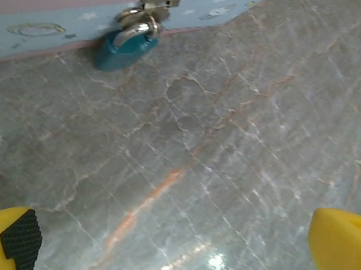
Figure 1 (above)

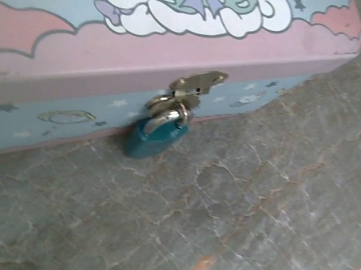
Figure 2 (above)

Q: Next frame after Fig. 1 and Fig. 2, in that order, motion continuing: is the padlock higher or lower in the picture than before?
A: lower
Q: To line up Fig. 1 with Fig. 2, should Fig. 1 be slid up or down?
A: down
